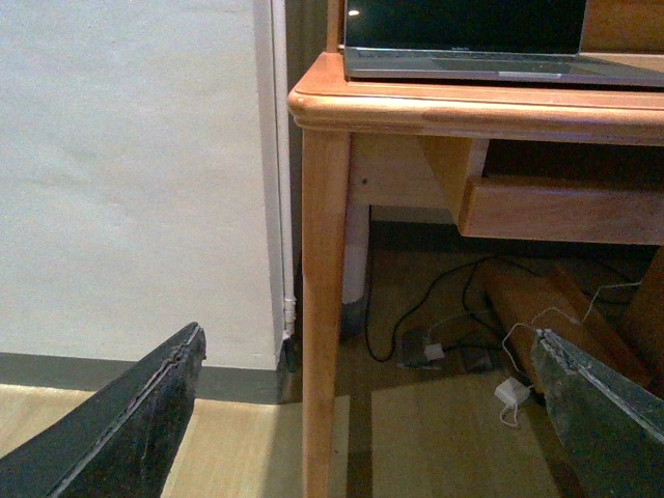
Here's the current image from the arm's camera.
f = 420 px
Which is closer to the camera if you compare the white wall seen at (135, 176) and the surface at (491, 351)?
The nearer one is the white wall seen at (135, 176).

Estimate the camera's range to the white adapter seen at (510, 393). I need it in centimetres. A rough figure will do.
97 cm from the camera.

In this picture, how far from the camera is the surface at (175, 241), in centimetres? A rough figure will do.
Roughly 74 cm.

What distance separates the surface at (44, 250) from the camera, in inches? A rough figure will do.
It's roughly 30 in from the lens.

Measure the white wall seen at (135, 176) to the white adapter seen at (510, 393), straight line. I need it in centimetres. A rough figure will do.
They're about 92 cm apart.

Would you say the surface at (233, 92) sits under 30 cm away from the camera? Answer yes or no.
no

